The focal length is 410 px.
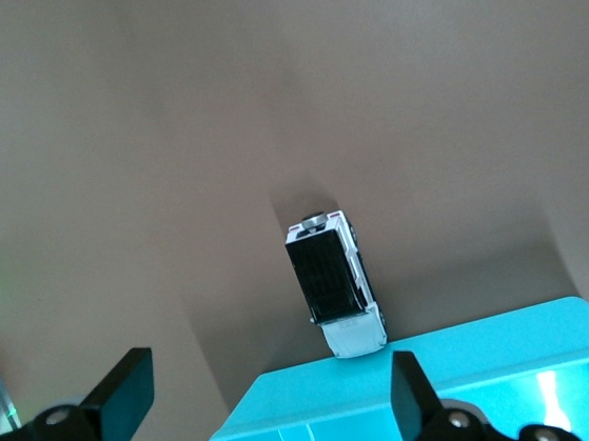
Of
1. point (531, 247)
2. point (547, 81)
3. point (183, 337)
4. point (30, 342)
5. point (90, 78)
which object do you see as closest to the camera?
point (547, 81)

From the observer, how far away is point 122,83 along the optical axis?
1.214 feet

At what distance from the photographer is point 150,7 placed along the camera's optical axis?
0.351 m

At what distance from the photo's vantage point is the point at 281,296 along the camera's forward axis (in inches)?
15.08

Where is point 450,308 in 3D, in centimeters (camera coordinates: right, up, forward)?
(13.6, -7.7, 35.4)

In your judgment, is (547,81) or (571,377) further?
(571,377)

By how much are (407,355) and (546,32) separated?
28.6 centimetres

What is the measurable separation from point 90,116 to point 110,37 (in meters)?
0.074

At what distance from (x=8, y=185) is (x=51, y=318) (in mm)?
146

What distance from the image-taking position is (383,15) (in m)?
0.315

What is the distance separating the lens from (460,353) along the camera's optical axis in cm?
30.7

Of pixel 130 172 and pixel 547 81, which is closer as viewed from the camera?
pixel 547 81

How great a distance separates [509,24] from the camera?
0.299 m

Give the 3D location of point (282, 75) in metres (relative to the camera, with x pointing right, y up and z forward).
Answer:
(-0.010, 0.122, 0.340)

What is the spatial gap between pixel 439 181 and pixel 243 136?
171 mm

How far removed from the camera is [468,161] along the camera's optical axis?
32.5cm

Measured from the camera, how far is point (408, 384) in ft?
0.407

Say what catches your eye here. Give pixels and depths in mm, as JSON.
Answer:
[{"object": "jeep", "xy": [332, 278], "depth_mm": 320}]
